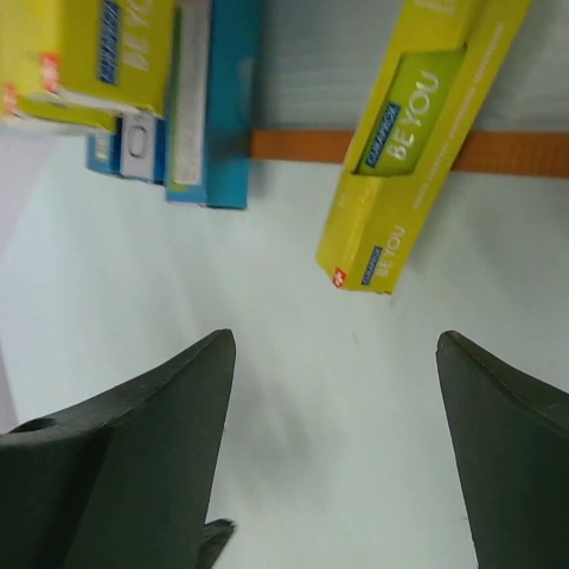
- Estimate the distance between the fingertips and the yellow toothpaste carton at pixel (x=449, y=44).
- 13.9 cm
